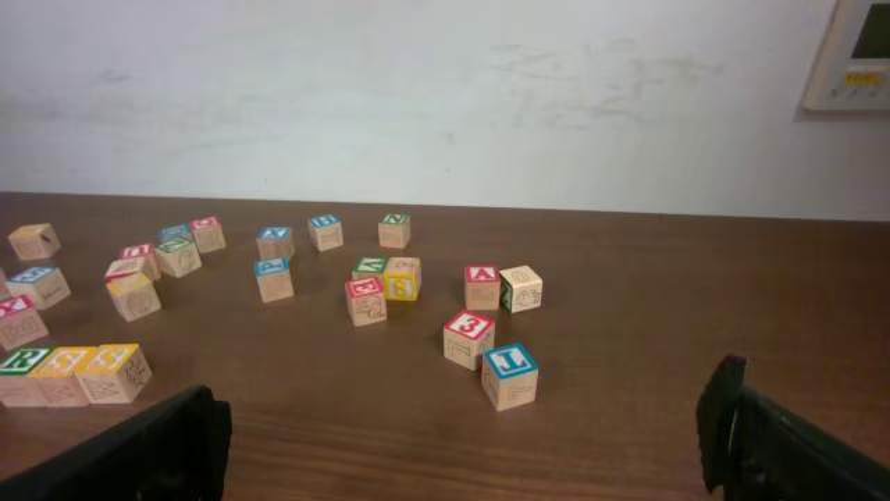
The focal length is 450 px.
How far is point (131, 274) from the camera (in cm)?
42.8
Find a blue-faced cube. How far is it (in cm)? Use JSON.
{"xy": [508, 362], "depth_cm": 31.6}
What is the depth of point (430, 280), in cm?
46.8
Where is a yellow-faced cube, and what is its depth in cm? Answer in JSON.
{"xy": [116, 373], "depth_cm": 31.3}
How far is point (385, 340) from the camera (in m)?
0.385
